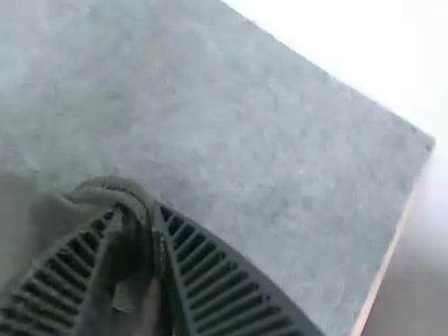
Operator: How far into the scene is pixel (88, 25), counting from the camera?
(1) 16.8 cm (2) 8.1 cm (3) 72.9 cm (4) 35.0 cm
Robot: 4
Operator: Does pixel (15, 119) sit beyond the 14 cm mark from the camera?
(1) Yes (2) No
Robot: 1
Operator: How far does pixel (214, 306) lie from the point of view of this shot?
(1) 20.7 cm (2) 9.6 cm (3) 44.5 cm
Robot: 2
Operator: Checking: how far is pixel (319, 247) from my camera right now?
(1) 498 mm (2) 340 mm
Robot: 2
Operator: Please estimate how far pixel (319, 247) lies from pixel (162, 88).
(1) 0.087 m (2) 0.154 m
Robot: 2
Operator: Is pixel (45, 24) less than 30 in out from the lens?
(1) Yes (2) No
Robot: 1
